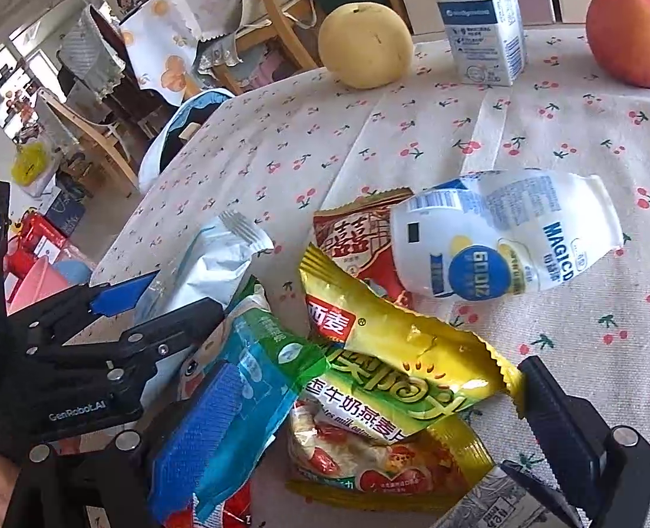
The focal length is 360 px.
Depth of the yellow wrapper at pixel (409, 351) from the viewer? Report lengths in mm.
95 millimetres
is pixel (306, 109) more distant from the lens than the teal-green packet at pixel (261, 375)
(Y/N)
Y
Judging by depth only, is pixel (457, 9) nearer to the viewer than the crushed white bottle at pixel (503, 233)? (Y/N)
N
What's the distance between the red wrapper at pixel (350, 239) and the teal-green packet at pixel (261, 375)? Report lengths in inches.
2.9 inches
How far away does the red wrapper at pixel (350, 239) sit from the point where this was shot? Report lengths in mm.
156 millimetres
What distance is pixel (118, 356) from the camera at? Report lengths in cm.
12.5 centimetres
